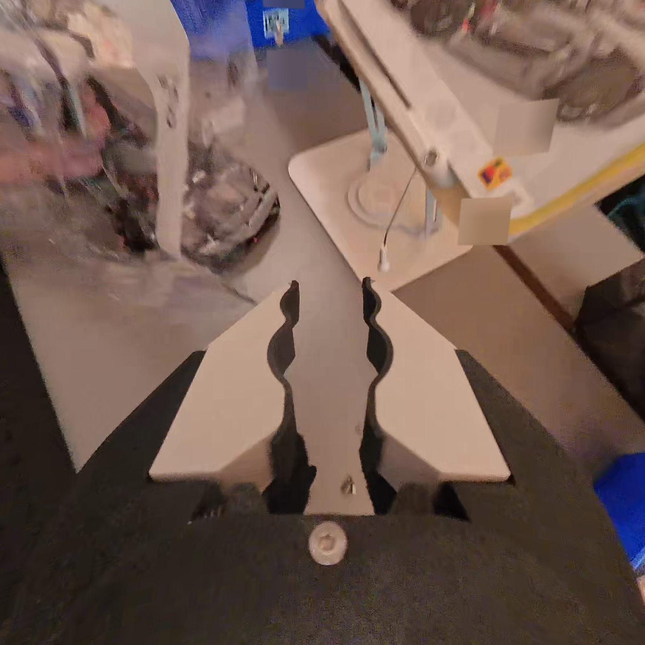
Q1. Compared to pixel [163, 412], how much farther from the lens is pixel [320, 103] (inches)? Just the number.
A1. 15.8

Q2. How far from the camera would you say pixel [231, 71] is (inches)? Just the number.
A2. 19.1

Q3. Measured from the camera, is pixel [523, 635] farther than pixel [95, 415]?
A3. No

